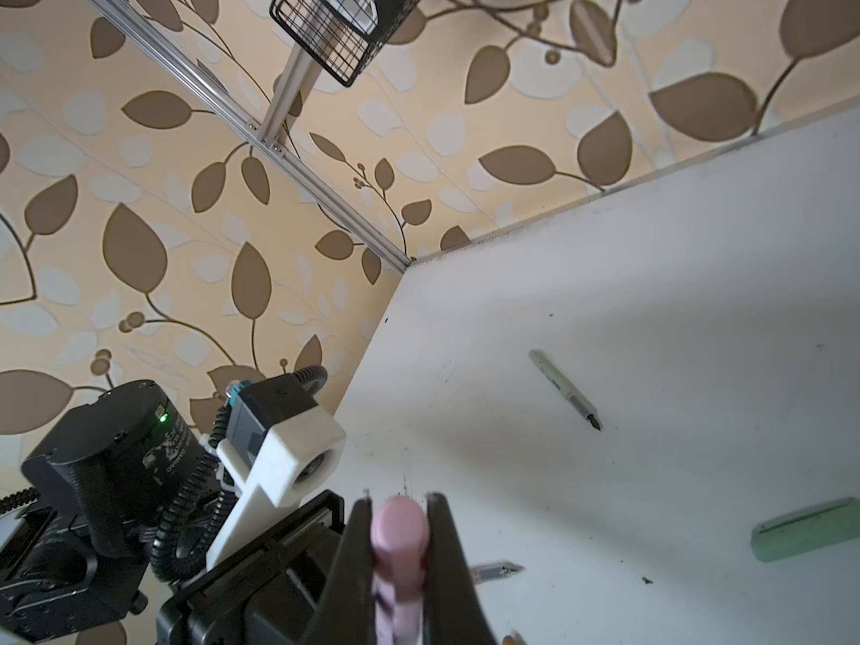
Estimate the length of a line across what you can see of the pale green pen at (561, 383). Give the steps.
Physical size ≈ 11.4 cm
Opposite edges: (530, 350), (602, 427)
Apparent size = √((602 - 530)² + (427 - 350)²) = 105 px
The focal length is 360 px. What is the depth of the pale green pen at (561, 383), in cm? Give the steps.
Distance from the camera = focal length · physical size / apparent size = 360 · 11.4 / 105 = 39.1 cm
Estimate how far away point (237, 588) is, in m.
0.168
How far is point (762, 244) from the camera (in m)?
0.307
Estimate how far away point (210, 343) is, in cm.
73.3
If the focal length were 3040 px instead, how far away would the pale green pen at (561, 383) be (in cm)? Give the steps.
Distance from the camera = focal length · physical size / apparent size = 3040 · 11.4 / 105 = 330.1 cm
